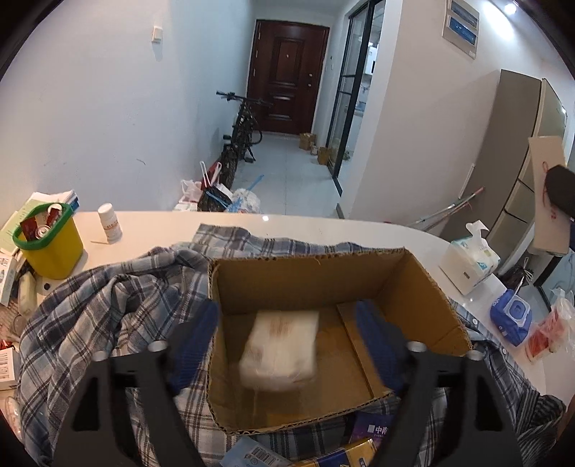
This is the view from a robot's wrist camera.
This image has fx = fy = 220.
> Depth to point (x=294, y=248), please.
Roughly 1 ft.
> Depth to point (x=363, y=146), please.
Roughly 4 ft.
> Depth to point (x=449, y=144), please.
Roughly 4 ft.
> Depth to point (x=249, y=137), please.
Roughly 7 ft.
> Depth to point (x=230, y=172), please.
Roughly 5 ft.
> Depth to point (x=357, y=78), please.
Roughly 5 ft.
> Please give distance of point (x=363, y=146) from point (x=249, y=137).
Roughly 5 ft.
